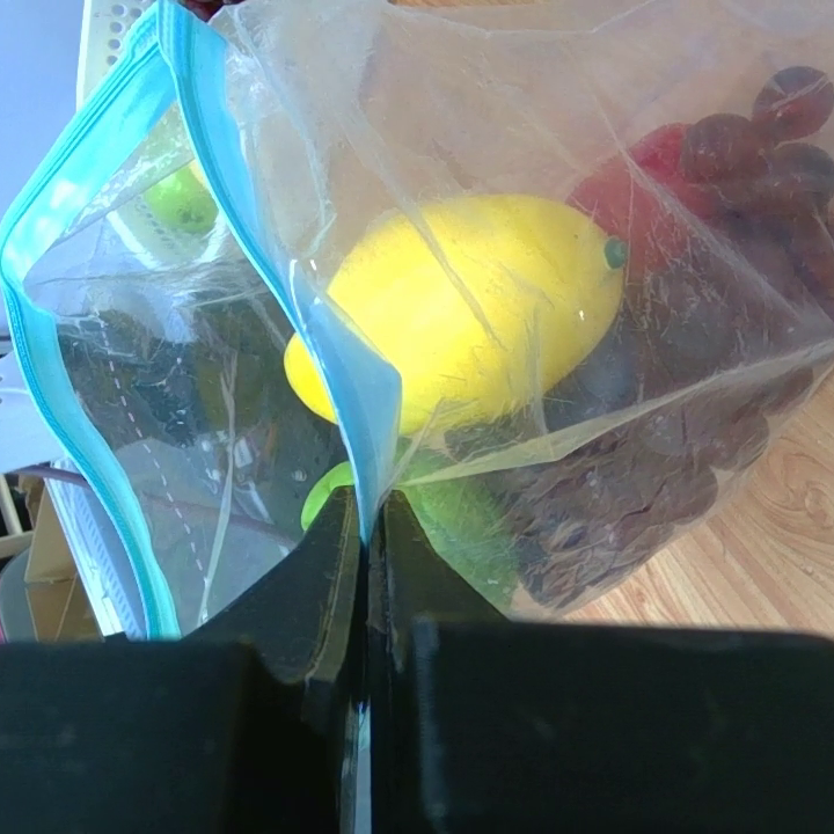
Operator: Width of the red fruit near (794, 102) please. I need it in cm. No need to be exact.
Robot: around 3cm
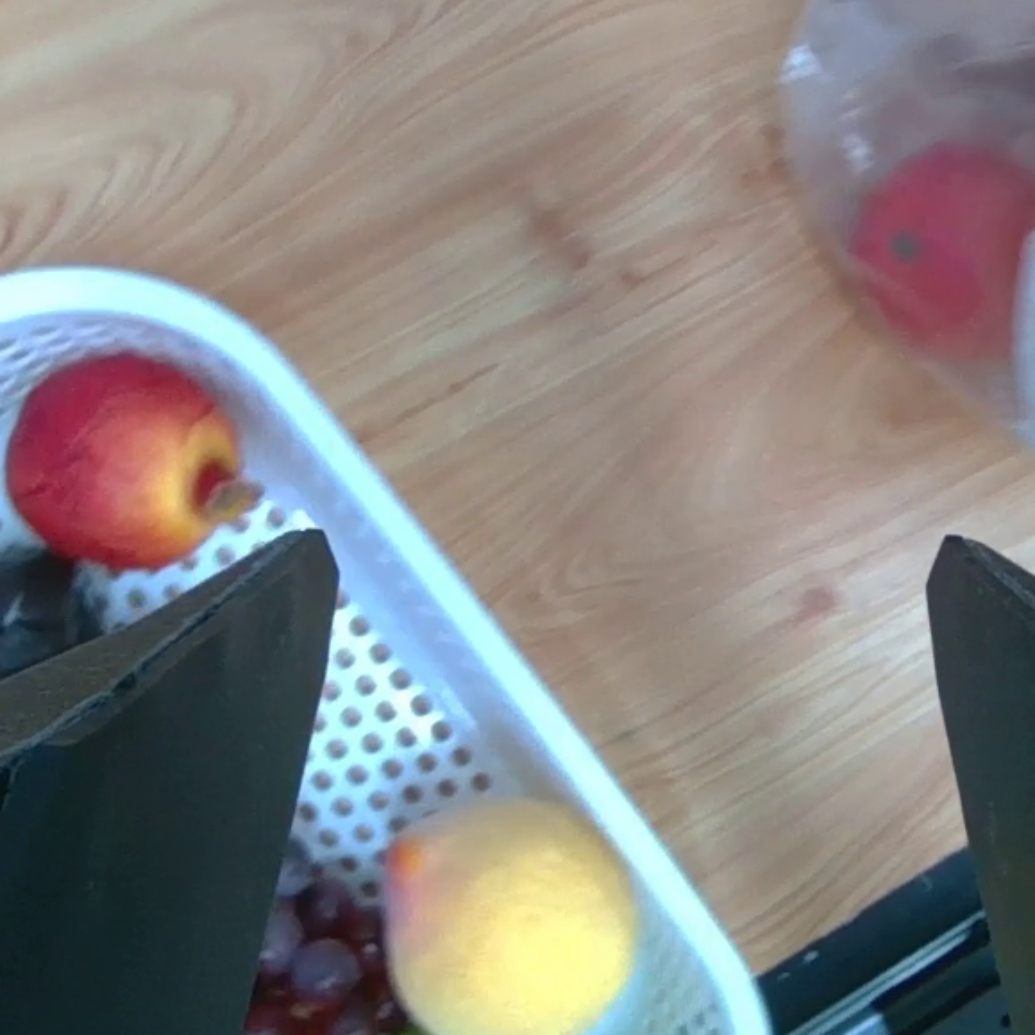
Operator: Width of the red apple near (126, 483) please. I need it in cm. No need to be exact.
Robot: around 6cm
